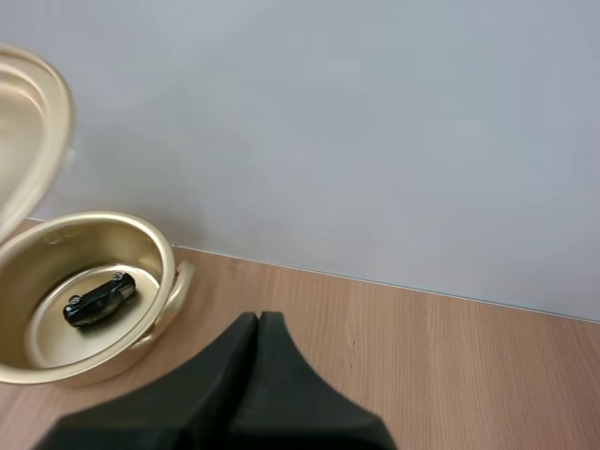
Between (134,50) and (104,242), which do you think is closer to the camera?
(134,50)

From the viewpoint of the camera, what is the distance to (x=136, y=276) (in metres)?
0.378

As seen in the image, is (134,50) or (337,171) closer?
(134,50)

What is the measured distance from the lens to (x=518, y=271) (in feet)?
1.120

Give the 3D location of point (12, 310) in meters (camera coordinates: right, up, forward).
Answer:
(-0.260, -0.074, 0.323)

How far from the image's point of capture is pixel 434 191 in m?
0.288

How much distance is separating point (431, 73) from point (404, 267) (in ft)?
0.666

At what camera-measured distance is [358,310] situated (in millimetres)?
378

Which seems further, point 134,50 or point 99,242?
point 99,242

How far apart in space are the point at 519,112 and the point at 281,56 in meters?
0.155

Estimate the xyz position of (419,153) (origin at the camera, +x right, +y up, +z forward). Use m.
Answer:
(0.085, 0.055, 0.264)

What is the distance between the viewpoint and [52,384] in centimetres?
31.4

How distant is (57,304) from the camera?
0.356 m

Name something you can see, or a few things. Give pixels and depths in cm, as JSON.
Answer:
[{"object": "car", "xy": [97, 301], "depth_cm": 33.7}]

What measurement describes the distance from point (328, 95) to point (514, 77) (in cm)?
11.1

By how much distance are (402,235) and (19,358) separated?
35.0 centimetres

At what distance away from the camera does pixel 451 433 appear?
1.004 ft

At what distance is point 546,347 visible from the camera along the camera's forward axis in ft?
1.185
